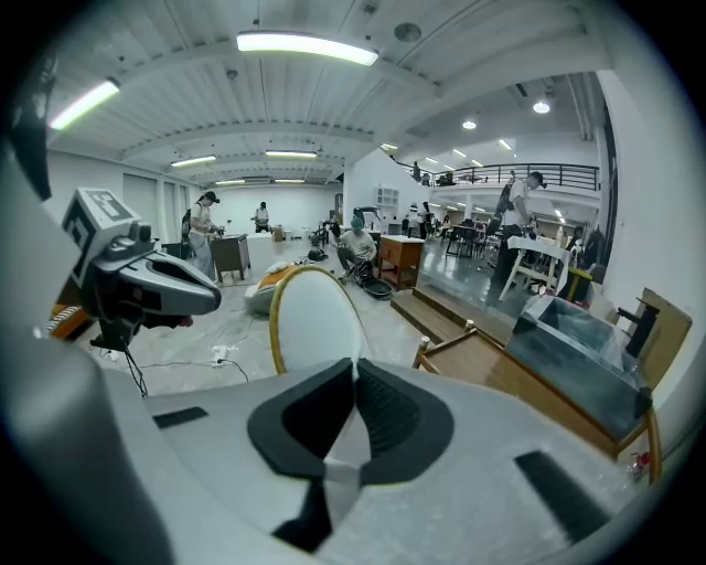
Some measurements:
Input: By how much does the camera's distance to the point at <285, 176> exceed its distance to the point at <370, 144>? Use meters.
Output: Close to 2.16 metres.
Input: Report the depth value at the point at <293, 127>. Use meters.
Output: Around 2.38 metres.
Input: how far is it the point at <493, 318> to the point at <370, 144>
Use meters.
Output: Straight line: 3.93 metres.
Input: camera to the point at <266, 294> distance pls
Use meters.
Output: 1.51 metres.
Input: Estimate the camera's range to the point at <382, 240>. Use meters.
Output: Roughly 2.68 metres from the viewpoint.
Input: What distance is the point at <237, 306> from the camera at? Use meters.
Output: It's 1.83 metres away.
